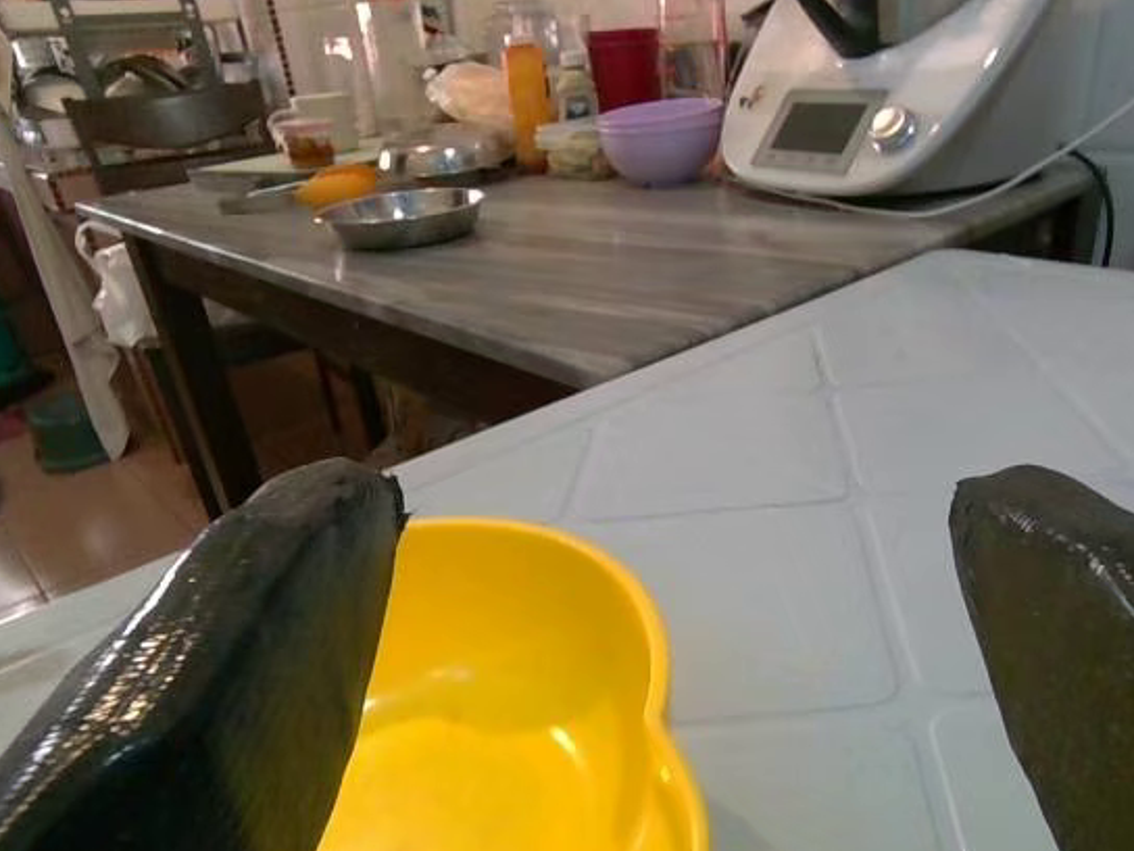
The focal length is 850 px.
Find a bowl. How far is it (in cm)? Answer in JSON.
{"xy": [440, 211], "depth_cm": 77.3}
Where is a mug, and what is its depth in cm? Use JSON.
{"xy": [334, 107], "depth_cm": 123.7}
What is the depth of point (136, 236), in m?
1.112
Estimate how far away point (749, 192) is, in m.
0.867
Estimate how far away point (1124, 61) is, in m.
0.835
